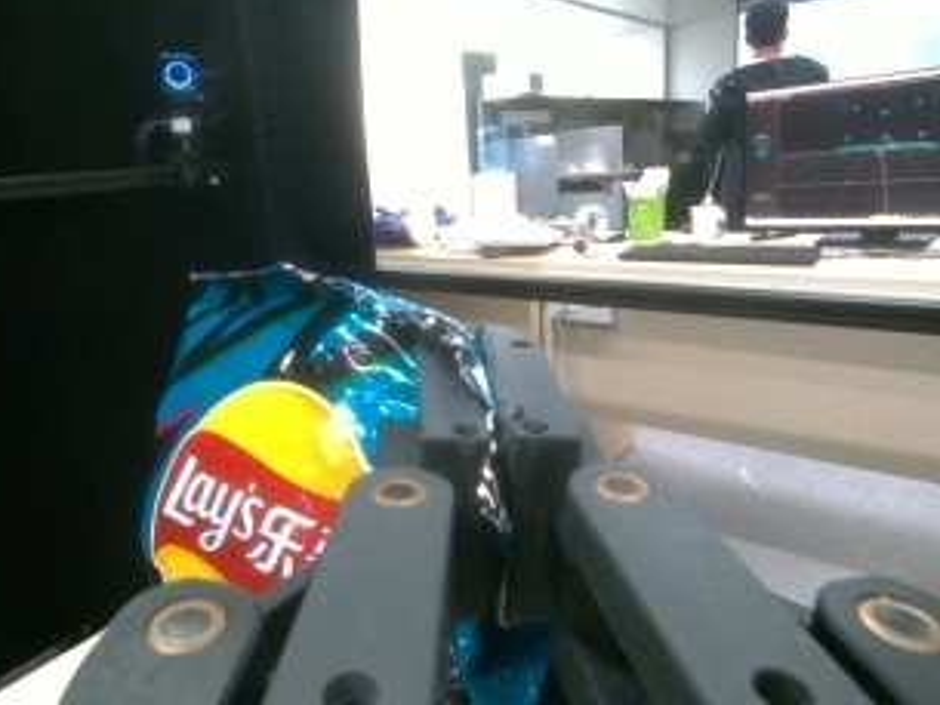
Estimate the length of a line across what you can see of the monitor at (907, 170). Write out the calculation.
True size ≈ 35.2 cm
Opposite edges: (900, 76), (913, 232)
Size in pixels = √((913 - 900)² + (232 - 76)²) = 157 px
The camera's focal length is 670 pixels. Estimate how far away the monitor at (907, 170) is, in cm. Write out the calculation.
Distance = focal length · true size / size in pixels = 670 · 35.2 / 157 = 150.2 cm
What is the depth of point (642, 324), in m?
1.63
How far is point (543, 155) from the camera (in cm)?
420.5
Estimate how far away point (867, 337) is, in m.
1.34
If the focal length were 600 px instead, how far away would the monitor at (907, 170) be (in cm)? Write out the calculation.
Distance = focal length · true size / size in pixels = 600 · 35.2 / 157 = 134.5 cm
